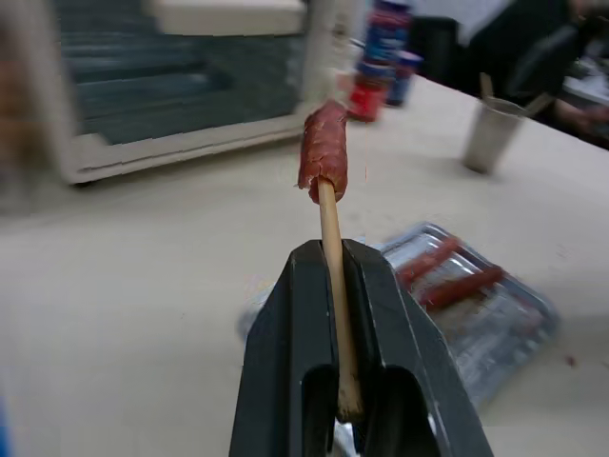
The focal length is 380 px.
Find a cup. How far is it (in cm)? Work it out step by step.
Location: (500, 118)
Opposite edges: (472, 128), (508, 143)
Apparent size = sqrt((508 - 472)**2 + (143 - 128)**2) = 39 px
Actual size ~ 5.0 cm
Distance = focal length * actual size / apparent size = 380 * 5.0 / 39 = 48.7 cm
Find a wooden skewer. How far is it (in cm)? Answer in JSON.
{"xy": [349, 394], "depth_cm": 6.6}
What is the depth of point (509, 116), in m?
0.469
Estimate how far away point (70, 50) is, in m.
0.279
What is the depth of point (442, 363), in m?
0.062
